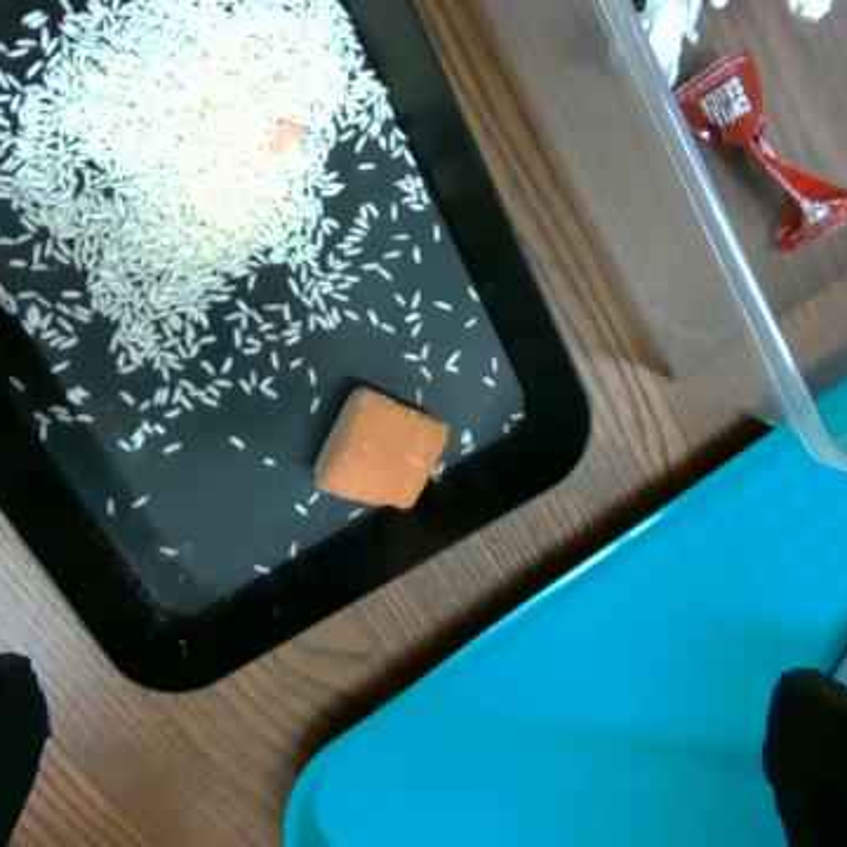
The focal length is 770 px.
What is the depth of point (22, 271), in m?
0.256
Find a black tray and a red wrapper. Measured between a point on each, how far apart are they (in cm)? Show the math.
Black tray: pixel (198, 575), depth ≈ 29.3 cm
Red wrapper: pixel (721, 97), depth ≈ 27.8 cm
Offset in the image plane ≈ 26.3 cm
Depth offset = 29.3 - 27.8 = 1.5 cm
Straight-line distance = sqrt(offset in the image plane^2 + depth offset^2) = sqrt(26.3^2 + 1.5^2) = 26.3 cm
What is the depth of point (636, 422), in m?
0.322
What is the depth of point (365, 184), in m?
0.274
